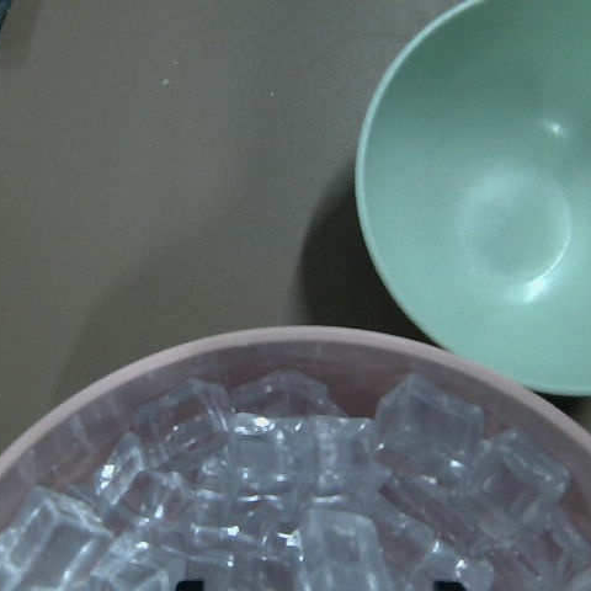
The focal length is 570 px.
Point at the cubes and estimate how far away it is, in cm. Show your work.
Position in the image: (281, 494)
Opposite edges: (52, 480), (568, 480)
Apparent size = 568 − 52 = 516 px
Actual size ≈ 13.6 cm
Depth = focal length × actual size ÷ apparent size = 570 × 13.6 ÷ 516 = 15.0 cm
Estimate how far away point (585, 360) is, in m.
0.195
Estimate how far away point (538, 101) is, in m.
0.222
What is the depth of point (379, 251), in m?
0.186
